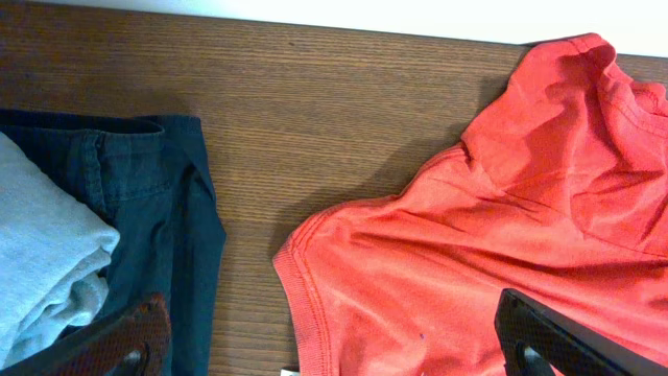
> With 88 mm more along my pointing direction, would I still be short of the folded grey garment seen at (42, 260)?
No.
> Is the tool tip left of the navy garment seen at (167, 209)?
No.
> Tell me the distance from the camera to the navy garment seen at (167, 209). Answer in millimetres. Just the number.
213
> The gripper must shift which way to line up with the folded grey garment seen at (42, 260), left or right?
left
